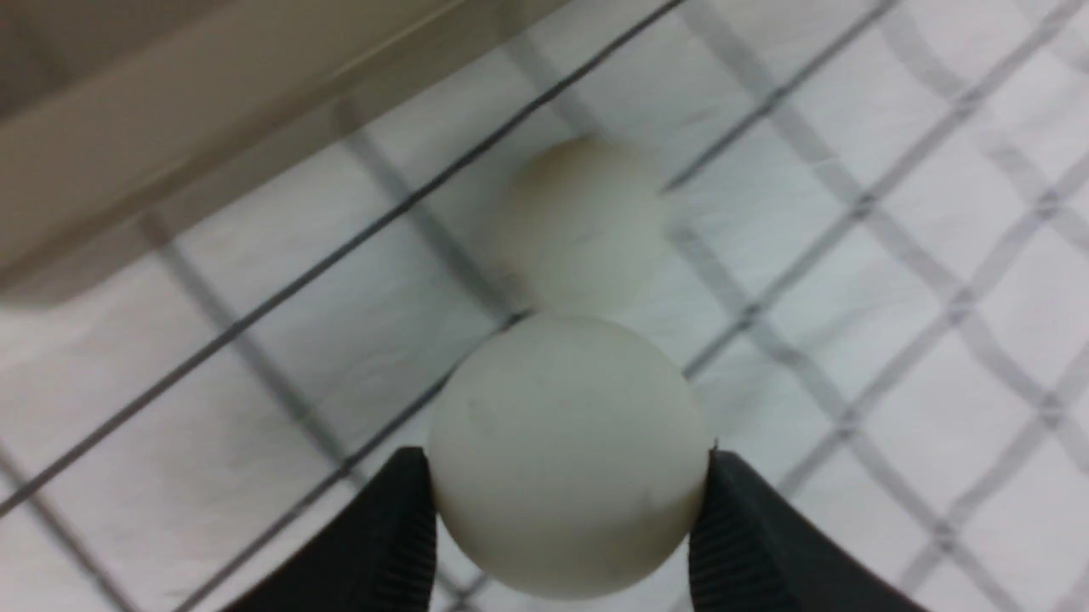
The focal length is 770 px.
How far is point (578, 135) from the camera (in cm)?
17.5
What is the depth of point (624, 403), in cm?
11.3
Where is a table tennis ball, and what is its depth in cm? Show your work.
Pixel: (580, 228)
Edges: (497, 226), (664, 226)
Apparent span = 664 - 497 = 167 px
Physical span: about 3.8 cm
Distance from the camera = focal length * physical span / apparent span = 770 * 3.8 / 167 = 17.5 cm
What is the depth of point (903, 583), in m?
0.17
